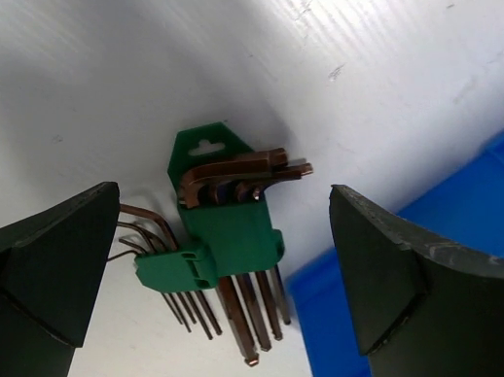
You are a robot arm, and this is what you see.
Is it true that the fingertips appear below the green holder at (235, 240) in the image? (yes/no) No
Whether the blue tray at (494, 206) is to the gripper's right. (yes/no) Yes
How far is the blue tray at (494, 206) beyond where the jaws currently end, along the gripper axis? Approximately 0.3 inches
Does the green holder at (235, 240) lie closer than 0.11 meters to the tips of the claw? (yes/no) Yes
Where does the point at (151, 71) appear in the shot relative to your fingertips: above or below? Above
